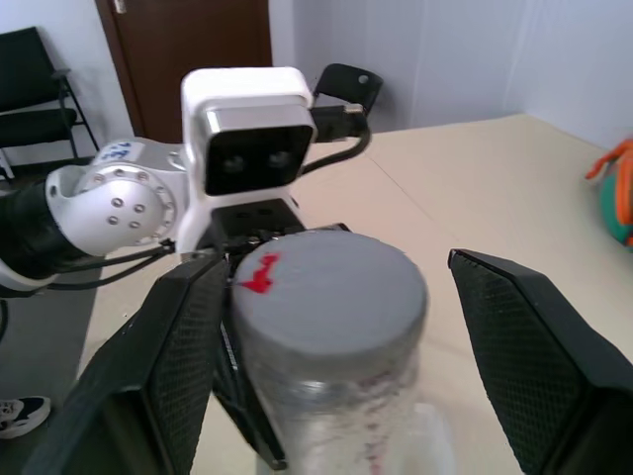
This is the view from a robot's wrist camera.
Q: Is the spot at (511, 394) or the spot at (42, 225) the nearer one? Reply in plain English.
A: When the spot at (511, 394) and the spot at (42, 225) are compared by distance to the camera, the closer is the spot at (511, 394).
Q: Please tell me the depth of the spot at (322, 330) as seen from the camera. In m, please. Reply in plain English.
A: The range from the camera to the spot at (322, 330) is 0.083 m.
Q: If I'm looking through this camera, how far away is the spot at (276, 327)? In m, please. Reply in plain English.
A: By my estimate, the spot at (276, 327) is 0.084 m from the camera.
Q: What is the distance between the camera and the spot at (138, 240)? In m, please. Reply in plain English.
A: The distance from the camera to the spot at (138, 240) comes out to 0.245 m.
